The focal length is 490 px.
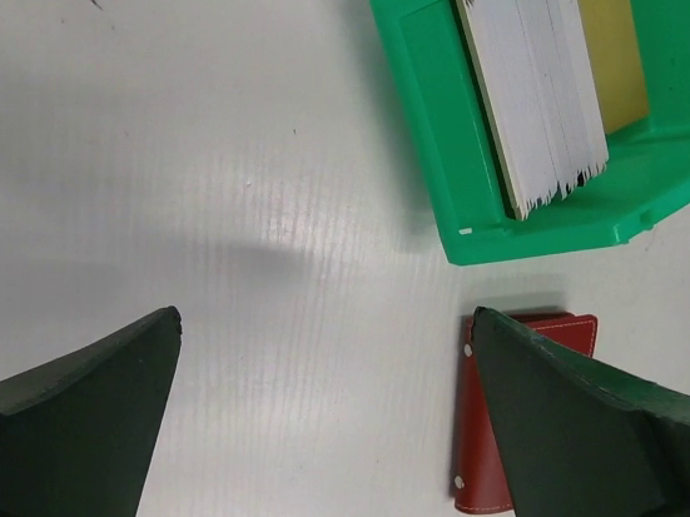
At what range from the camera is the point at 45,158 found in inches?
6.84

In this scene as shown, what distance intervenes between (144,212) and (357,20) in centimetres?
12.0

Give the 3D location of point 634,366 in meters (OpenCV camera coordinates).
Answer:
(0.180, 0.067, 0.308)

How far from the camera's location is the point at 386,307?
0.24 metres

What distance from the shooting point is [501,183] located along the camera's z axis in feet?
0.64

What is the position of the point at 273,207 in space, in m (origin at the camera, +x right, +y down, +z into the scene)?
(-0.030, -0.022, 0.208)

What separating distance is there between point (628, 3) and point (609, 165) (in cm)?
9.2

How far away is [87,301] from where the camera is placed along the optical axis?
0.19 meters

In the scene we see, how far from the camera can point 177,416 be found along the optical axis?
205 mm

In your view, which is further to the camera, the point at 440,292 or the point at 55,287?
the point at 440,292

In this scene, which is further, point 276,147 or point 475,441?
point 475,441

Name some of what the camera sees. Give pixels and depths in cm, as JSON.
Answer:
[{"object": "bin", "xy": [437, 135], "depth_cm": 19.5}, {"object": "cards", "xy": [540, 79], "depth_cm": 18.8}]

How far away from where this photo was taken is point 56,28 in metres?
0.17

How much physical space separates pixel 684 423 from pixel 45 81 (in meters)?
0.20

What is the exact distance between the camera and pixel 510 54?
0.18 m

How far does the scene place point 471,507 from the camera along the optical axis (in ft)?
0.85
